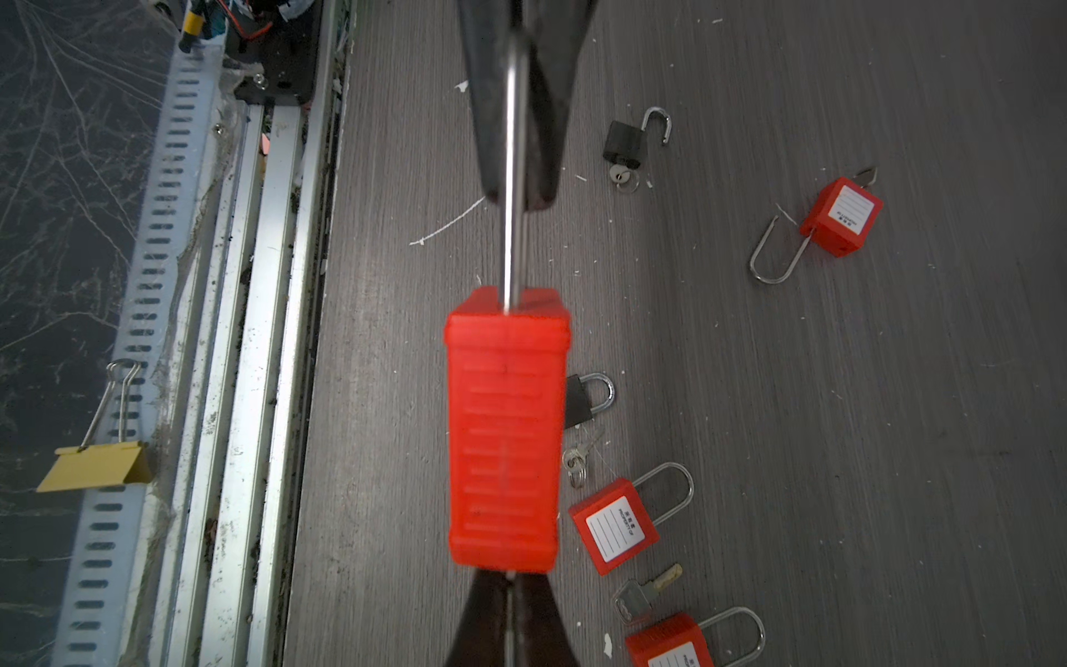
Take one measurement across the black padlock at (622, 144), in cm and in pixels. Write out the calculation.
Real size ≈ 3.4 cm
Endpoints: (606, 139), (646, 152)
Apparent size = sqrt((646 - 606)^2 + (152 - 139)^2) = 42 px
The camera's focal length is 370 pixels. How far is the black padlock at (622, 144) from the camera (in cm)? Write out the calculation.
Depth = focal length * real size / apparent size = 370 * 3.4 / 42 = 30.0 cm
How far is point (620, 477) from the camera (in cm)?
26.6
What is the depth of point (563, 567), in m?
0.26
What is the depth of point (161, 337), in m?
0.27
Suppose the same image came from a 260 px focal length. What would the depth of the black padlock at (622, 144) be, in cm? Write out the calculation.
Depth = focal length * real size / apparent size = 260 * 3.4 / 42 = 21.0 cm
